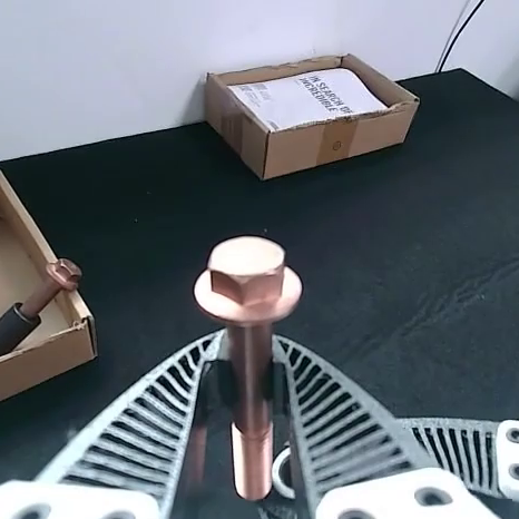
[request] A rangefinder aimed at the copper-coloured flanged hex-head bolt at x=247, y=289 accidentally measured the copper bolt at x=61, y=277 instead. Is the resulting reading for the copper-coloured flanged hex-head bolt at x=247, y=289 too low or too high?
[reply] too high
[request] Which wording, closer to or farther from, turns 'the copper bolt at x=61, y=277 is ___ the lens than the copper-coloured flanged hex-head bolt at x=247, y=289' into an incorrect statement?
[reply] closer to
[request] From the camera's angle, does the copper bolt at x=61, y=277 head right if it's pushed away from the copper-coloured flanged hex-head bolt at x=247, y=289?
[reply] no
